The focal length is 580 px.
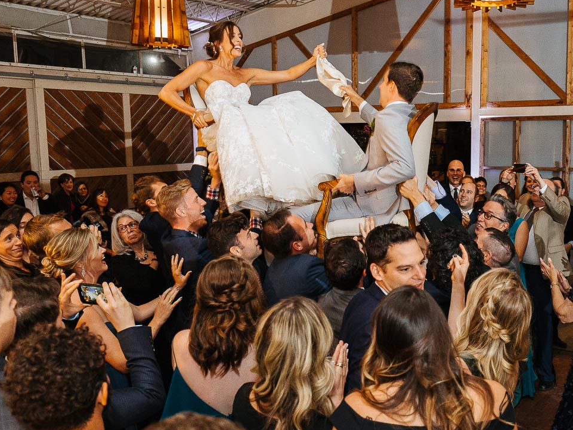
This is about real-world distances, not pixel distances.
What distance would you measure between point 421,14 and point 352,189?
7.18 metres

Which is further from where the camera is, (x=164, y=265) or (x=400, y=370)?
(x=164, y=265)

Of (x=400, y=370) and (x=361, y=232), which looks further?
(x=361, y=232)

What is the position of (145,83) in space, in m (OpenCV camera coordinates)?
(-2.76, -2.59, 11.48)

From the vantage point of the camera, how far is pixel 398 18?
32.6 ft

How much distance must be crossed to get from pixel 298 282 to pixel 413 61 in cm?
758

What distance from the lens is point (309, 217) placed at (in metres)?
3.58

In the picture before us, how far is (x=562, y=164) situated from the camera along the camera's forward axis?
8.60 m

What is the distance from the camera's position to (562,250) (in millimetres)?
4874

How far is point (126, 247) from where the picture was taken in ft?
14.8

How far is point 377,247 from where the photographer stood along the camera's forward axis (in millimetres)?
2555

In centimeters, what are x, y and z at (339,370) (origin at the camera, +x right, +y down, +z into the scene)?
(18, 52, 193)

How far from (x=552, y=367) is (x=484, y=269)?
224 cm

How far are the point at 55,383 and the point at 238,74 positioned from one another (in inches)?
137

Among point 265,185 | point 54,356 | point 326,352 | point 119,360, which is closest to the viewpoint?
point 54,356

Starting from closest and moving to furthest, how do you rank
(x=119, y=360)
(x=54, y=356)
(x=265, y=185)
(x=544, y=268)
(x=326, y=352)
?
1. (x=54, y=356)
2. (x=326, y=352)
3. (x=119, y=360)
4. (x=544, y=268)
5. (x=265, y=185)

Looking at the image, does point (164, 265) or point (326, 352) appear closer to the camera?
point (326, 352)

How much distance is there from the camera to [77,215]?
8.29 m

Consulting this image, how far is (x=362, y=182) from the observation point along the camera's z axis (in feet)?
10.9

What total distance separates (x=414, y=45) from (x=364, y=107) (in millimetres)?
6874

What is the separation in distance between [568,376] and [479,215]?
155cm

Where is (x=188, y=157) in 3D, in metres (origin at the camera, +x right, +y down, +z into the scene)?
(-2.06, -1.22, 12.38)

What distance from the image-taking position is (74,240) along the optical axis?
287 cm
